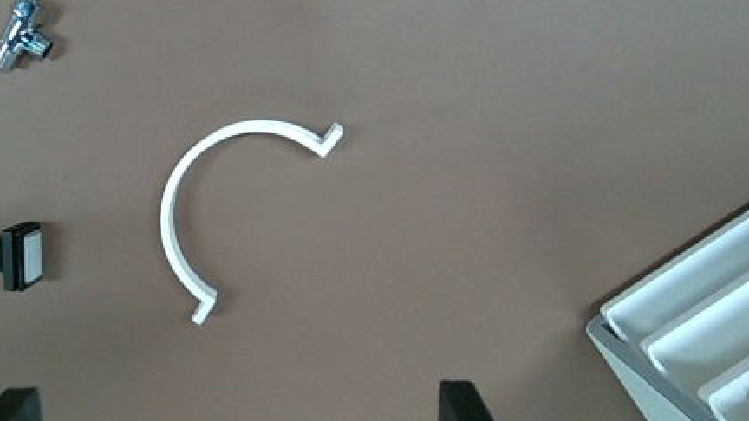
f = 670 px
Is the white curved strip on the gripper's right or left side? Answer in a sentence.
Answer: With the gripper as reference, the white curved strip sits to the right.
Which direction, up or down in its own view, must the hand go to point right at the white curved strip? Answer in a sentence.
Answer: In image space, the end effector points at the white curved strip after moving up.
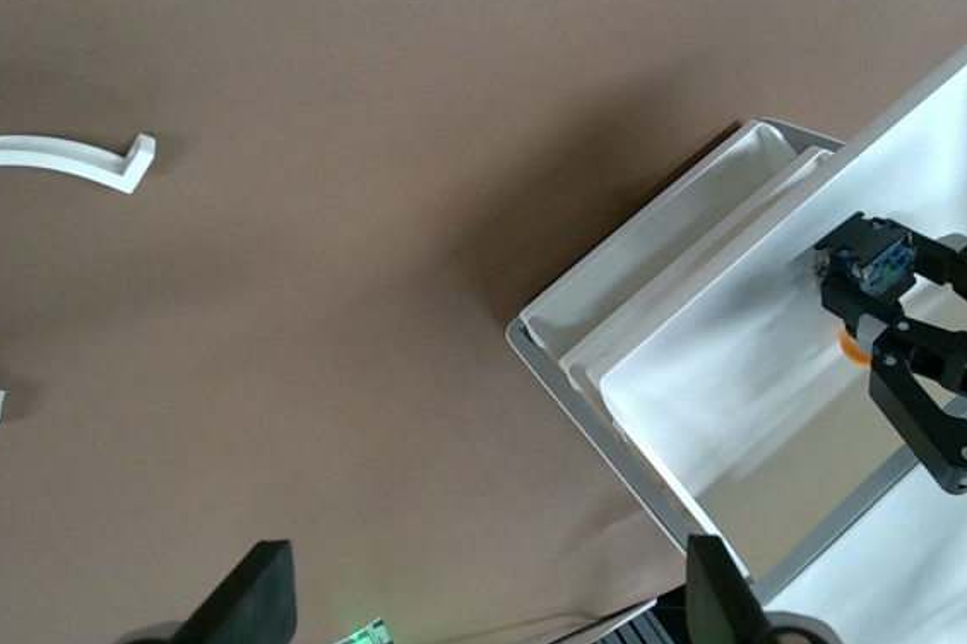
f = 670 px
Is the white curved strip near <83, 161> on the gripper's right or left side? Answer in a sentence.
Answer: With the gripper as reference, the white curved strip near <83, 161> sits to the left.
Which direction, up or down in its own view, must the hand go to point right at the white curved strip near <83, 161>? Answer in a sentence.
Answer: In image space, the end effector points at the white curved strip near <83, 161> after moving up.
